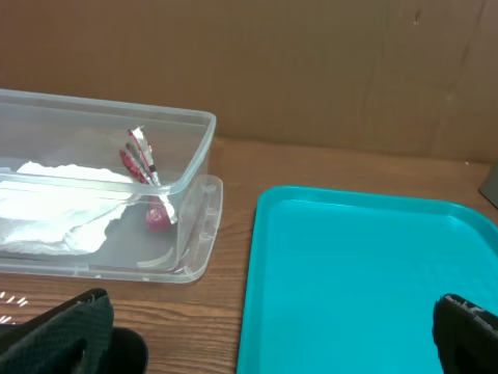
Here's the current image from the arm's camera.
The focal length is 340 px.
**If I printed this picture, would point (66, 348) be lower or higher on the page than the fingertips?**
Lower.

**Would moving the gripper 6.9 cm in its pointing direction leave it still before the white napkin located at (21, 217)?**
Yes.

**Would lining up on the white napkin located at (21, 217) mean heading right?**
No.

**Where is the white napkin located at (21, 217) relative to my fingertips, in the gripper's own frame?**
Left 21.7 cm, down 7.5 cm, forward 17.3 cm.

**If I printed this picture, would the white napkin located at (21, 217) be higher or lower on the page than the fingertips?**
Higher.

